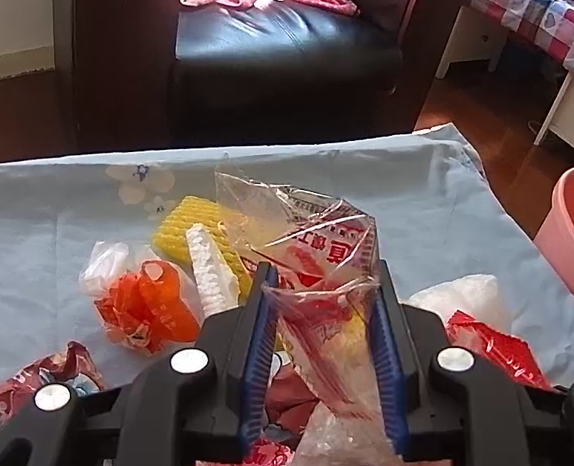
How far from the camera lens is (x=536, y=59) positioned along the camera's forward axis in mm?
1823

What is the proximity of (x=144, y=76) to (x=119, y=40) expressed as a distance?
86 mm

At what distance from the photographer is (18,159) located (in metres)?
0.987

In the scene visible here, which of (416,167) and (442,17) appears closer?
(416,167)

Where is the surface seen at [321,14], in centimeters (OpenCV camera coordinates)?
(7.6, -51.6, 99.7)

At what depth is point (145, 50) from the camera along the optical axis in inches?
27.40

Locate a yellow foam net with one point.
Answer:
[179, 225]

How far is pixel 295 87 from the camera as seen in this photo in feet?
2.913

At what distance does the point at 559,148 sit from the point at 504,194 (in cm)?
52.9

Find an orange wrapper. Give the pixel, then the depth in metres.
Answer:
(146, 303), 0.206 metres

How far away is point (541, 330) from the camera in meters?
0.286

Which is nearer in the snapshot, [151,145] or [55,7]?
[151,145]

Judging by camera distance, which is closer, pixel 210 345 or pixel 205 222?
pixel 210 345

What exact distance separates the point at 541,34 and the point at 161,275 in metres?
1.566

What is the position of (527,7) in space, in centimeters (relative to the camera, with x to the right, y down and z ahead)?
(83.1, -76.0, 128.0)

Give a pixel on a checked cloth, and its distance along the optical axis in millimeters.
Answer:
(573,29), 1168 millimeters

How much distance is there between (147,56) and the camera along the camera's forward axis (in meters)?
0.704

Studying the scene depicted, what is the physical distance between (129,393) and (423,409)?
0.169 ft

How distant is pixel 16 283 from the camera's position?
0.245 meters

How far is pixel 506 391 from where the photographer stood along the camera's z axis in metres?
0.068
